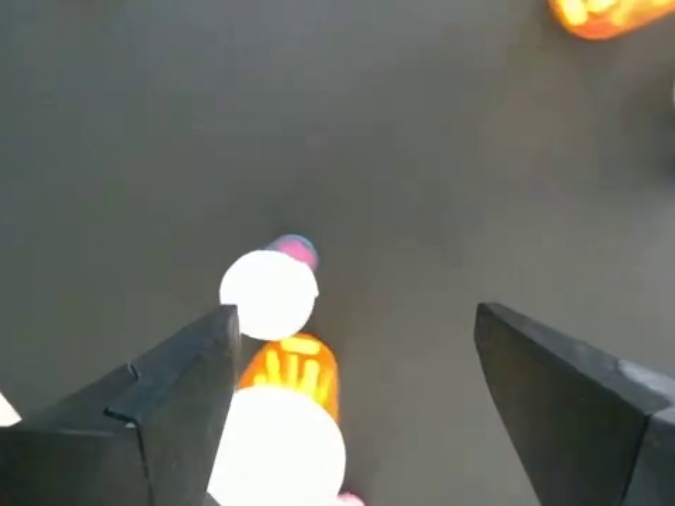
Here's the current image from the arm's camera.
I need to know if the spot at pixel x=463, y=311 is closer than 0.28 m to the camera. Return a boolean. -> true
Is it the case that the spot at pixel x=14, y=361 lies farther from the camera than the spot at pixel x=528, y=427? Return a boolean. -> true
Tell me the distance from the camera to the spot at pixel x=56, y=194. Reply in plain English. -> Depth: 0.190 m.
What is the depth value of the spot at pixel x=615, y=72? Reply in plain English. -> Estimated at 0.174 m.
